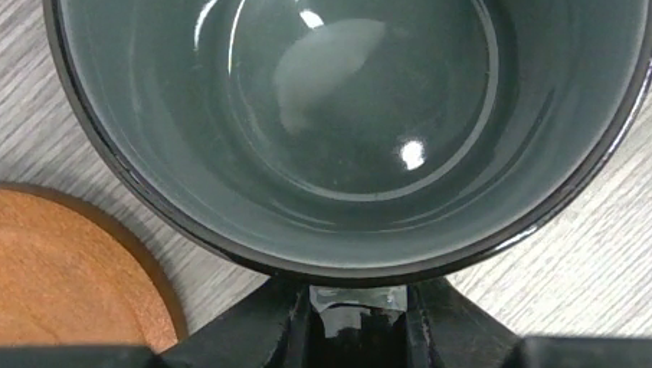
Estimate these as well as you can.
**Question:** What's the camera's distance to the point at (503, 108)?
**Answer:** I'd say 14.4 cm.

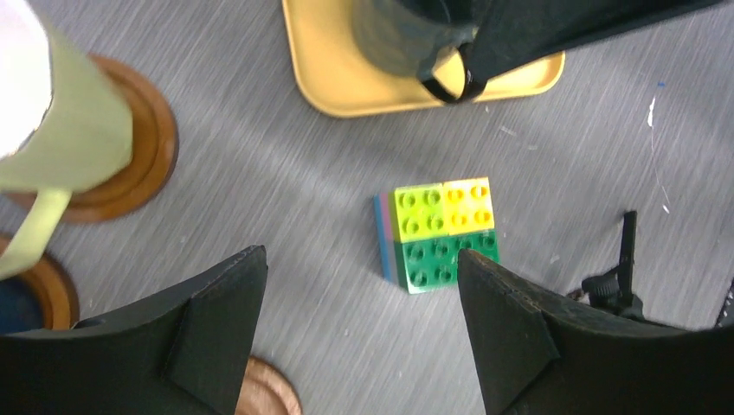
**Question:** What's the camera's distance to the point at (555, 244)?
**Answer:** I'd say 31.4 cm.

